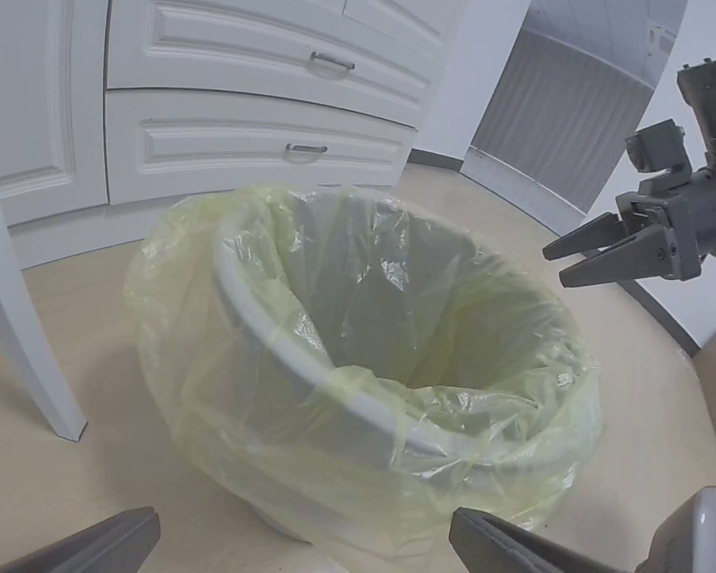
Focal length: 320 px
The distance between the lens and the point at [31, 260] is 366 mm.
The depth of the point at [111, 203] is 436 mm.
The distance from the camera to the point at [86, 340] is 314 mm.
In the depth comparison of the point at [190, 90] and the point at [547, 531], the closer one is the point at [547, 531].
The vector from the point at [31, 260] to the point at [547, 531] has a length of 874 mm.
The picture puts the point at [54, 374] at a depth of 181 mm.
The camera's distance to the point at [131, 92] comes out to 370 mm.
